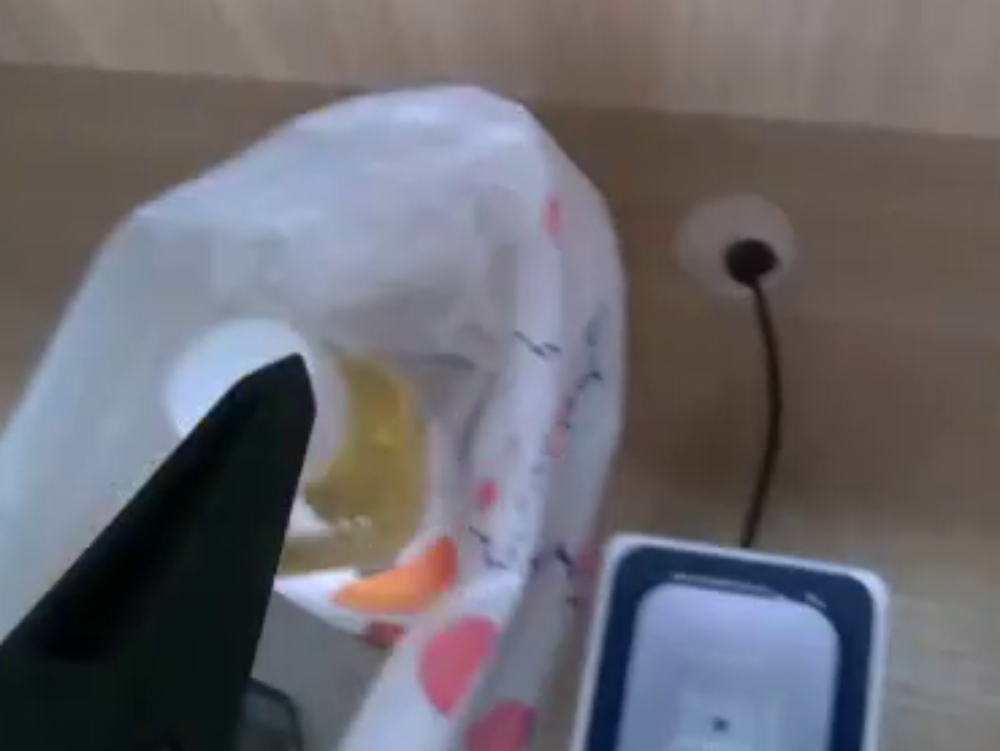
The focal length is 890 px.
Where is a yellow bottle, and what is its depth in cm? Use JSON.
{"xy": [342, 429], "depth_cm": 23.8}
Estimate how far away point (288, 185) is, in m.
0.33
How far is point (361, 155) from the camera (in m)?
0.33
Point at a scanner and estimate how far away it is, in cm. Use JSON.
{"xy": [724, 700], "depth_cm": 28.5}
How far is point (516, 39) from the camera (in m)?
0.45
